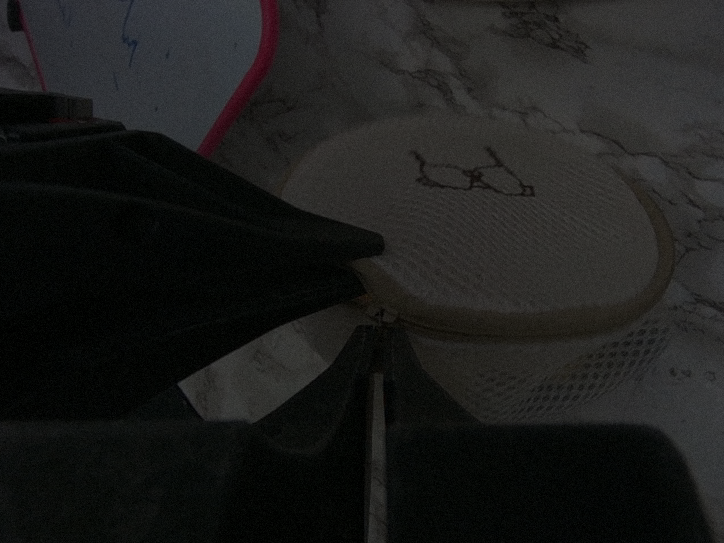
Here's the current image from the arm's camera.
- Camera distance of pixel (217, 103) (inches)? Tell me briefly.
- From the viewpoint of this photo, pixel (217, 103) is 9.6 inches away.
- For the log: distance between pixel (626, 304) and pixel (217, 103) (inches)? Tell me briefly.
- A string stretched from pixel (626, 304) to pixel (217, 103) would measure 8.0 inches.
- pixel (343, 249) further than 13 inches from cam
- no
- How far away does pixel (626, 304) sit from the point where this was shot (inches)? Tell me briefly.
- Pixel (626, 304) has a depth from the camera of 6.3 inches.
